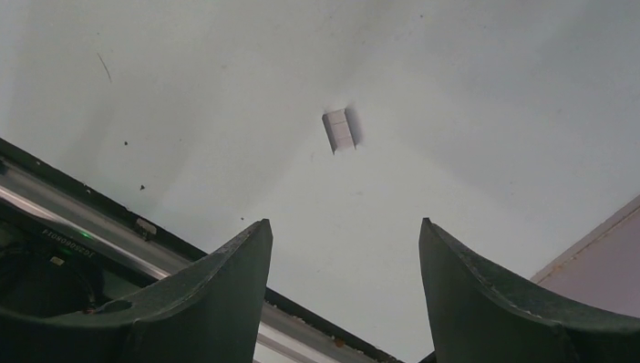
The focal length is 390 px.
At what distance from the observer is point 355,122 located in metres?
0.213

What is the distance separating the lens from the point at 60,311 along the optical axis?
0.833ft

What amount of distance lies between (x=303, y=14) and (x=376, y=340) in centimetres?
23.0

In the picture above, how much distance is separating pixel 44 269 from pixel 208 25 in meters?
0.187

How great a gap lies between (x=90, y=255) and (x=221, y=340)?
0.740 ft

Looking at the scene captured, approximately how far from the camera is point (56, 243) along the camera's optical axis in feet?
0.885

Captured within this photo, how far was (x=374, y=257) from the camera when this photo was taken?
0.256 m

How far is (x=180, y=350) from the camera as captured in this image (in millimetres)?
70

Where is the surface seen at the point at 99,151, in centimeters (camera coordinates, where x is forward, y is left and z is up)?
(24.0, 12.9, 1.7)

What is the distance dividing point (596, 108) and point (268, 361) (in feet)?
0.935

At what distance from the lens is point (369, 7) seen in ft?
0.604

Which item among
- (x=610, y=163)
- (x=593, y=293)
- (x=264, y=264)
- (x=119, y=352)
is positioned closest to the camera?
(x=119, y=352)

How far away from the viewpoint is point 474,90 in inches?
7.75

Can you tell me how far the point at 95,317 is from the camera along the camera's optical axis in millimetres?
64

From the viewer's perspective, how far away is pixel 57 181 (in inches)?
10.32

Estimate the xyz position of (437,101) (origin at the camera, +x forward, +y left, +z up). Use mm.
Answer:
(202, -61, 42)

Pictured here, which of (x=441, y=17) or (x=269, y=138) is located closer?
(x=441, y=17)

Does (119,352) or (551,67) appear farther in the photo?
(551,67)

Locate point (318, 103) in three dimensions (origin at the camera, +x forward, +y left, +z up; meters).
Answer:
(0.210, 0.000, 0.041)

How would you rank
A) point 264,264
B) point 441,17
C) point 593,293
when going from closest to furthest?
point 264,264 → point 441,17 → point 593,293

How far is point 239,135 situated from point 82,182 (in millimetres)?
108

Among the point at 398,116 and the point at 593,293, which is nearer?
the point at 398,116

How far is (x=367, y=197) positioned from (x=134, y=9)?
0.511 feet
